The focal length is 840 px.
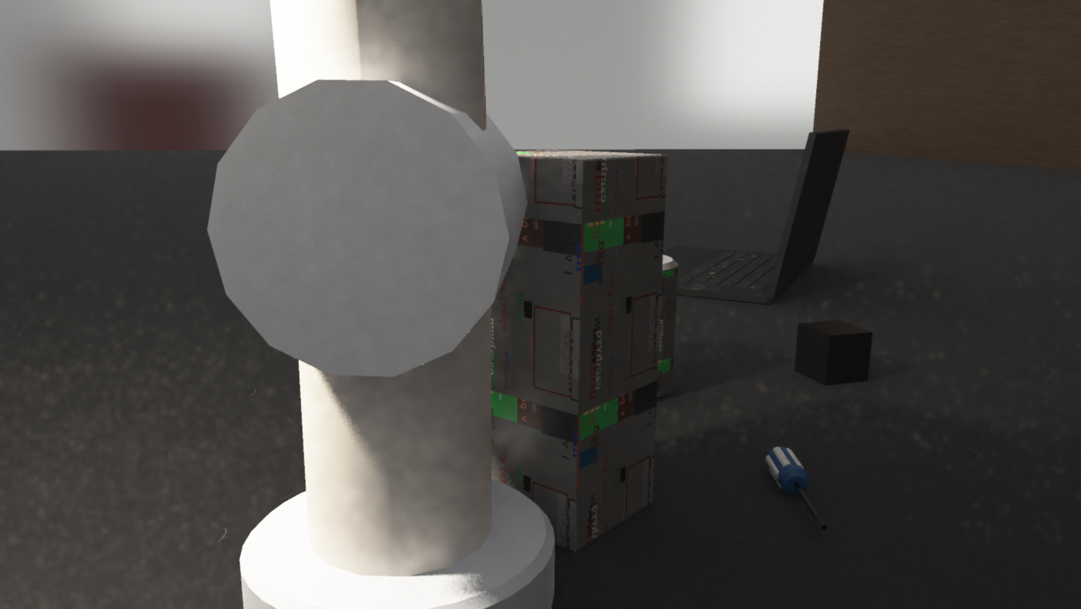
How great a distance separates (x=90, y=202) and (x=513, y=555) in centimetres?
201.5

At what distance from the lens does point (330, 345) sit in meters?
0.31

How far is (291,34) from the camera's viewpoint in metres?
0.31

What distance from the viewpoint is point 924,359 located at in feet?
2.58

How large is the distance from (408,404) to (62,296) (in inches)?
34.02

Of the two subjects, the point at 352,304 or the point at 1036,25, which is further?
the point at 1036,25

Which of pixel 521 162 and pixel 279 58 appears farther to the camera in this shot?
pixel 521 162

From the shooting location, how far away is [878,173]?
329.5 centimetres

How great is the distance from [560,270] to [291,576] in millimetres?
182

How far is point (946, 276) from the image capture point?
1197 millimetres

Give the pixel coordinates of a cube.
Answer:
(833,352)

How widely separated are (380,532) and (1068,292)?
1.07 meters

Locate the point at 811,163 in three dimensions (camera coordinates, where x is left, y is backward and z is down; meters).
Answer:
(-0.315, -0.974, -0.164)

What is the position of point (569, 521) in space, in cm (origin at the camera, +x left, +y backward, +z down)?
(-1.5, -43.4, 11.2)

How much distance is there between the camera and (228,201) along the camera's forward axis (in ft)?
0.97

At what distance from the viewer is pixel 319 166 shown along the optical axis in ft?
0.96

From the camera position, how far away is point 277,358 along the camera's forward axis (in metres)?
0.77

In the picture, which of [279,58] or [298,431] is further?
[298,431]

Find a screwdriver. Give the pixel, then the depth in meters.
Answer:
[791,477], 0.497 meters
